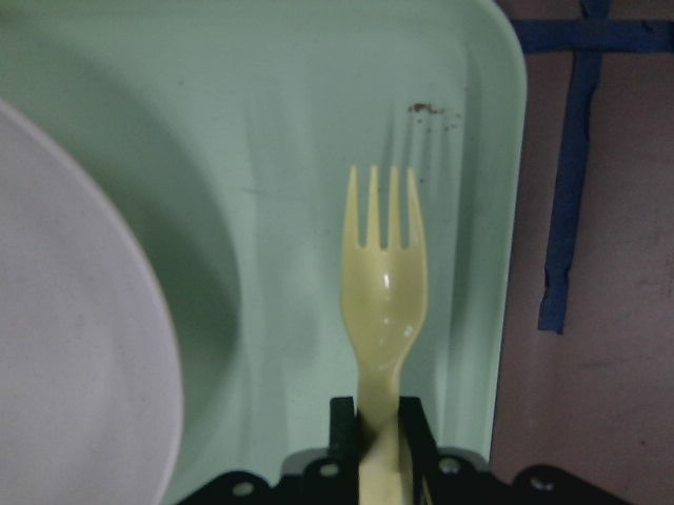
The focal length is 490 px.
Query: How far away does the spot at 157,413 sit from the point where this was shot?
Result: 17 centimetres
Query: How far away does the spot at 303,348 sit from the point where this was shot?
Result: 18 centimetres
Query: How far away does the spot at 463,330 sit from the point where this was shot?
Result: 18 centimetres
Query: How far away does the spot at 234,282 sit from the point where this was shot?
Result: 17 centimetres
Query: How far away does the spot at 404,163 sit from the point where this was shot?
Result: 16 centimetres
Query: How far away does the spot at 336,236 sit from the point where this was shot?
Result: 17 centimetres
